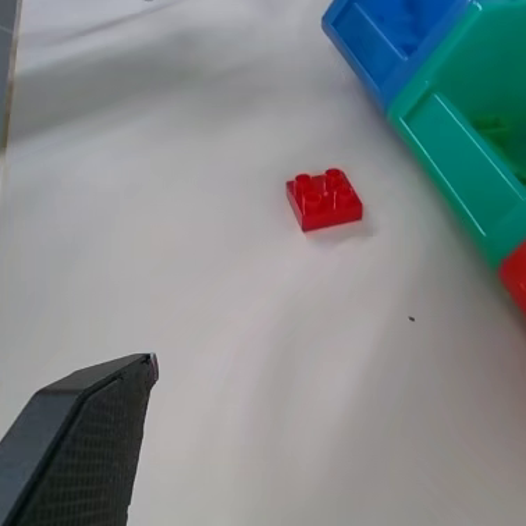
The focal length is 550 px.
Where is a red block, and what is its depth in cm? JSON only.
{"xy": [323, 201], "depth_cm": 27.6}
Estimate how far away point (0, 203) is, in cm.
28.1
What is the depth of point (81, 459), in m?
0.069
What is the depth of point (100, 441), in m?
0.076
